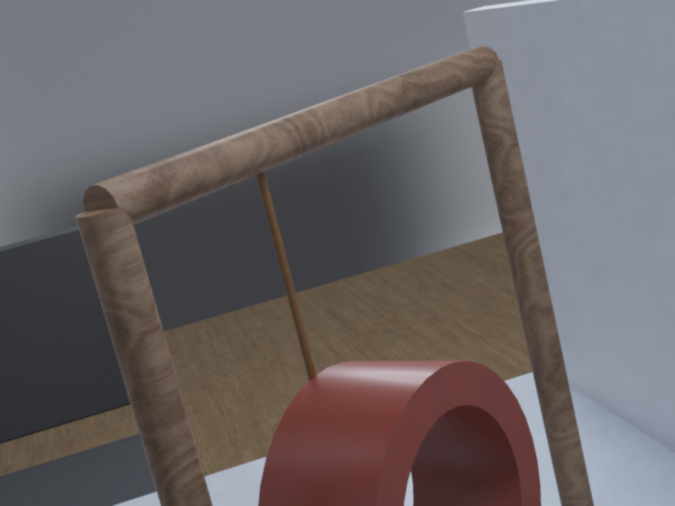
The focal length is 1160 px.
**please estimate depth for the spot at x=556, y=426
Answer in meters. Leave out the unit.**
0.539

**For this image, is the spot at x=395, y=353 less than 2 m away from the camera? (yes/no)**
No.

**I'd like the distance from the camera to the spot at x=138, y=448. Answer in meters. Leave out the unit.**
2.007

